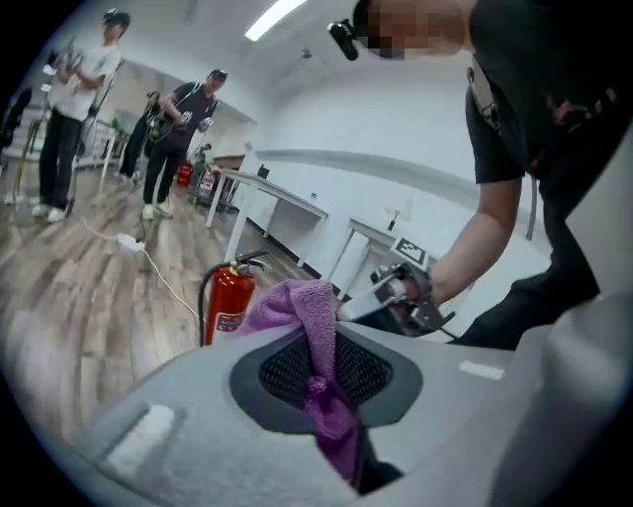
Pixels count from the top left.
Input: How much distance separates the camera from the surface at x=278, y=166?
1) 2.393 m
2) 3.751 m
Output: 1) 2.393 m
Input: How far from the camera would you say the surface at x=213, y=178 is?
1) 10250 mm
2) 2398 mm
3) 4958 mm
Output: 2) 2398 mm
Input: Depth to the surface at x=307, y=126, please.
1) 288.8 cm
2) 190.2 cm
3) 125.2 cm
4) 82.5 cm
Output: 2) 190.2 cm
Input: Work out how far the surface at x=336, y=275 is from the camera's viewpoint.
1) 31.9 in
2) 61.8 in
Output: 2) 61.8 in
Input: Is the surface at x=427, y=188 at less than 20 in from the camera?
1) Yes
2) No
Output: 2) No
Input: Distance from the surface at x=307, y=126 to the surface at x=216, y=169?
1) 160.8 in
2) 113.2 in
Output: 2) 113.2 in
